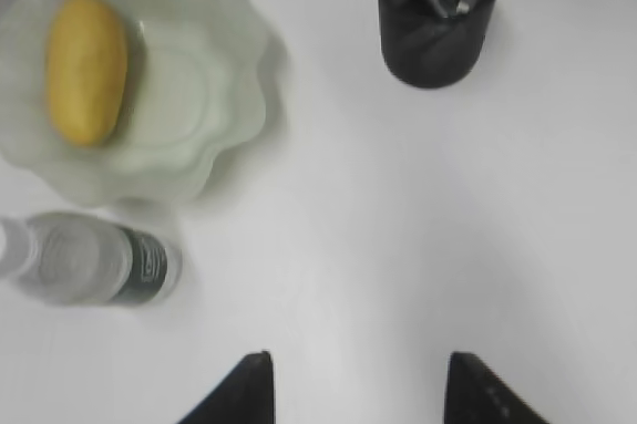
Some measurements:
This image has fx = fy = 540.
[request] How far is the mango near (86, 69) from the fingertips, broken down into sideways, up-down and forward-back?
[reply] 18.9cm to the left, 5.0cm up, 31.0cm forward.
